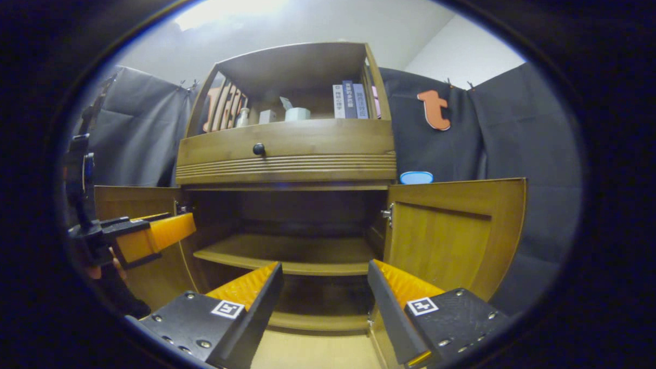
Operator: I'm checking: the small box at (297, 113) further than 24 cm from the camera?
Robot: Yes.
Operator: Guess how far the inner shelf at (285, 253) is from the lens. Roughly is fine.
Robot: Approximately 41 cm.
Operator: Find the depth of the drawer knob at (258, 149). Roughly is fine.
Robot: Approximately 31 cm.
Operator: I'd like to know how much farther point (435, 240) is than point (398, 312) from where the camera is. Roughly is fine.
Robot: Approximately 10 cm.
